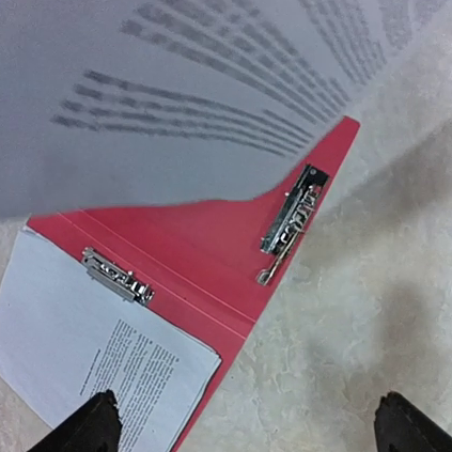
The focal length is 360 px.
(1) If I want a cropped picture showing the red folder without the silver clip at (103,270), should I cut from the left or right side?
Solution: left
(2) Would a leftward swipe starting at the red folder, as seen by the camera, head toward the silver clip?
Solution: yes
